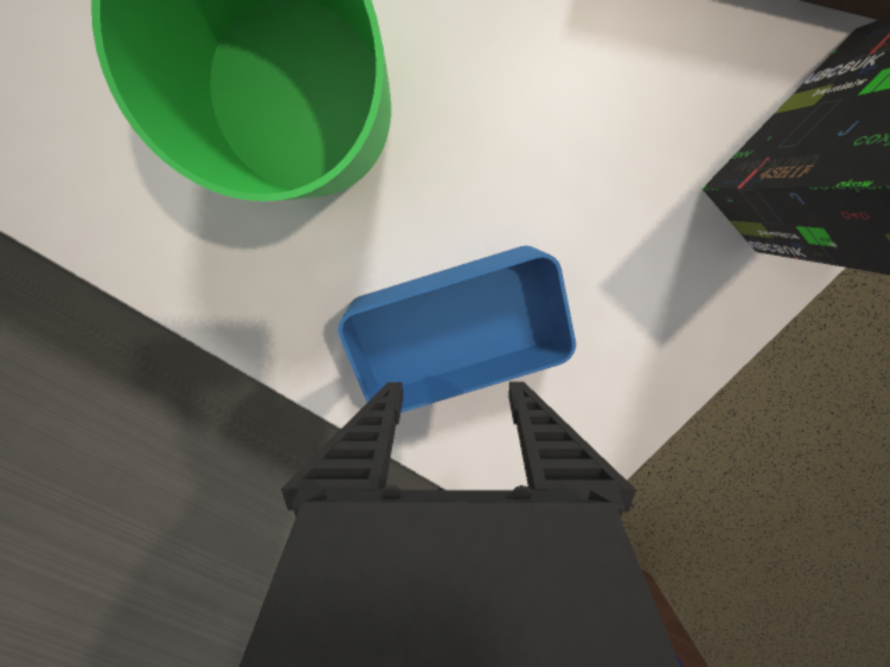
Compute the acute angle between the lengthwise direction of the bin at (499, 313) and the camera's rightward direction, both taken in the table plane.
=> ~17 degrees.
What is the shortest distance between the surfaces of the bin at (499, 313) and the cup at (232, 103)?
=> ~2.0 in.
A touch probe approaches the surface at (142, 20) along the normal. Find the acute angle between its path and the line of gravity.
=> ~89 degrees.
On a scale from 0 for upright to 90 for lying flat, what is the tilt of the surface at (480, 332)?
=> ~90 degrees.
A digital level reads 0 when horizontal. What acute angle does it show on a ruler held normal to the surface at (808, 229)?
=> ~0 degrees.
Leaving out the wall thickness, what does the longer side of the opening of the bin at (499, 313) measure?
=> ~4.1 in.
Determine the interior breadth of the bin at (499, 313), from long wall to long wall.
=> ~2.1 in.
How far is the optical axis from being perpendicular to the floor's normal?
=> ~70 degrees.
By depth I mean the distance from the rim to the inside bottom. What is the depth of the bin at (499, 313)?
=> ~1.1 in.
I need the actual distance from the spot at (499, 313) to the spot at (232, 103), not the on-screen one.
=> ~6.3 in.
